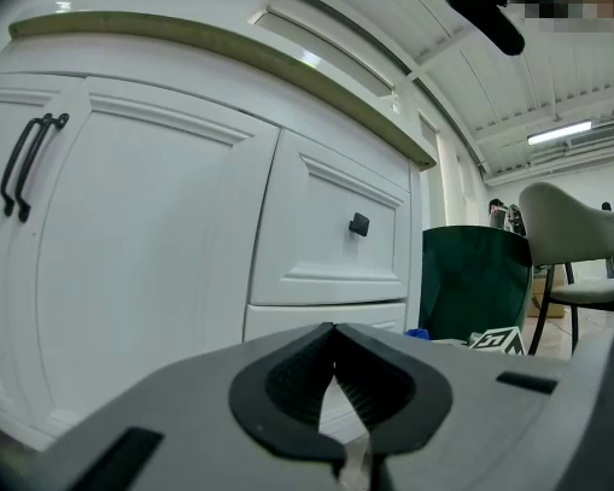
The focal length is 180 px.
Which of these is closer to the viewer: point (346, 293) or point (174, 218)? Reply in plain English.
Point (174, 218) sits closer.
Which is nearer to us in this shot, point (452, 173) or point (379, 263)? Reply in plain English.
Point (379, 263), by the look of it.
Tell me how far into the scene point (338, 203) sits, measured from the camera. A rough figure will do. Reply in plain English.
It's about 26 centimeters away.
